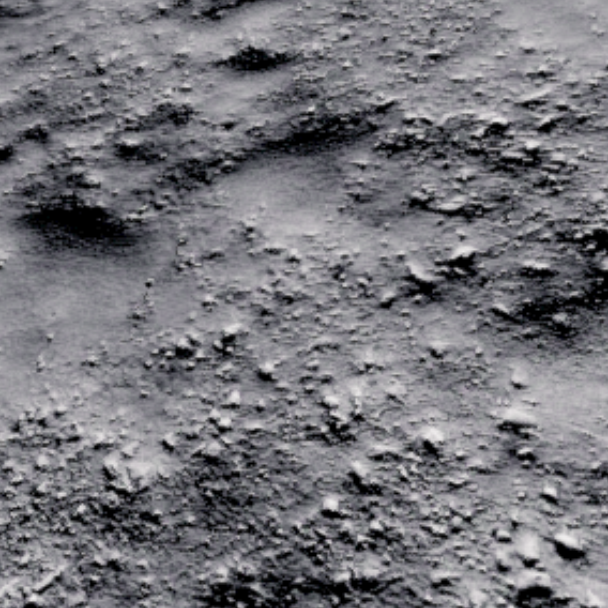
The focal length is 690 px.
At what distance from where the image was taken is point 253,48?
212 inches

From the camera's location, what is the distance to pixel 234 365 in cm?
367

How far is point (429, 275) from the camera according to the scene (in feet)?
12.1

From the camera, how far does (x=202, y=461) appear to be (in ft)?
11.2

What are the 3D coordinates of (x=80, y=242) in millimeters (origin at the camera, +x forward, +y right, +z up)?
(4538, -1531, 431)

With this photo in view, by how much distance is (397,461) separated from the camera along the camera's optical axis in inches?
125

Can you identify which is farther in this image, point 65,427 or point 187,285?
point 187,285

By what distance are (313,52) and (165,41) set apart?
150 cm

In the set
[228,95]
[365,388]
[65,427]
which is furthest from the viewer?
[228,95]

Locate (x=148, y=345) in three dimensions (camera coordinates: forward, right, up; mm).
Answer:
(3888, -895, -218)

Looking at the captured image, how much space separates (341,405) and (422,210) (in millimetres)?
1276

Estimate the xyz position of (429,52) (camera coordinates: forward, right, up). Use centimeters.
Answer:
(478, 88, 181)

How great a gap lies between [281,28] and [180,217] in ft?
6.78

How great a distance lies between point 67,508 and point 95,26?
15.6ft

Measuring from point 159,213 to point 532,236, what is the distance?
2.34m

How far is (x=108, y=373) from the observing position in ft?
12.6

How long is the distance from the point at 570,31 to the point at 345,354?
2.80 m

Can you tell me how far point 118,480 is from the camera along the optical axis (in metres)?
3.45

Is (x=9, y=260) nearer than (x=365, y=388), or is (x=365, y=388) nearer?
(x=365, y=388)

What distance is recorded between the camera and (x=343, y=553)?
3.01 meters

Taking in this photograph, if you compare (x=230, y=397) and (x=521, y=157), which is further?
(x=521, y=157)

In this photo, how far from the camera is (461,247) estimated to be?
12.3 feet

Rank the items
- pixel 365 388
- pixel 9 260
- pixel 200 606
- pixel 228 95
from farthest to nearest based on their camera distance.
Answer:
1. pixel 228 95
2. pixel 9 260
3. pixel 365 388
4. pixel 200 606
